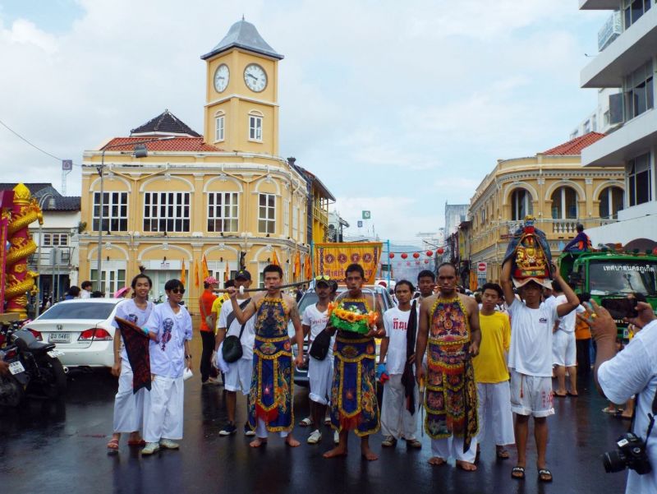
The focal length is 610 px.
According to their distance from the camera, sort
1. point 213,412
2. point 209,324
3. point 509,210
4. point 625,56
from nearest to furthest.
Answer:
point 213,412, point 209,324, point 625,56, point 509,210

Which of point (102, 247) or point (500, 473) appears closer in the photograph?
point (500, 473)

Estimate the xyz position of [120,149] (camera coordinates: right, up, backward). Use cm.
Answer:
(-1320, 620, -3884)

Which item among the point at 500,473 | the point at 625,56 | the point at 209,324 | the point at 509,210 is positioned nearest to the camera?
the point at 500,473

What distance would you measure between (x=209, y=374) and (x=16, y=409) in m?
3.48

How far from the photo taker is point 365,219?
55.1 meters

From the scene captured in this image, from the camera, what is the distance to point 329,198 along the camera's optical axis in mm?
61719

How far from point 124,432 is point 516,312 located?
4.54 metres

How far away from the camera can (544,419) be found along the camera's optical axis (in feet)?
18.6

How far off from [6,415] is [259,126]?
34131 millimetres

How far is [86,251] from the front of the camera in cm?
3847

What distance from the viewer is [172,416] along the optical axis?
664 centimetres

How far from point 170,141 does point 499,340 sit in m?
37.1

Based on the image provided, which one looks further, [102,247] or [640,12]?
[102,247]

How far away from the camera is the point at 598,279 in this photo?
1316 centimetres

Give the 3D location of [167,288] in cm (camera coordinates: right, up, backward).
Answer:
(-184, -48, -697)

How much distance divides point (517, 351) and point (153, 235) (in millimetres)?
34762

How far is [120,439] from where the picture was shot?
712 cm

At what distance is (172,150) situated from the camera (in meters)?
38.8

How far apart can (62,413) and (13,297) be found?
683 cm

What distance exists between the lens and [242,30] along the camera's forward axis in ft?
134

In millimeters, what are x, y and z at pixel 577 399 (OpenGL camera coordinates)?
(3984, -2428, -9789)

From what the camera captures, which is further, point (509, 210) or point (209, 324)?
point (509, 210)
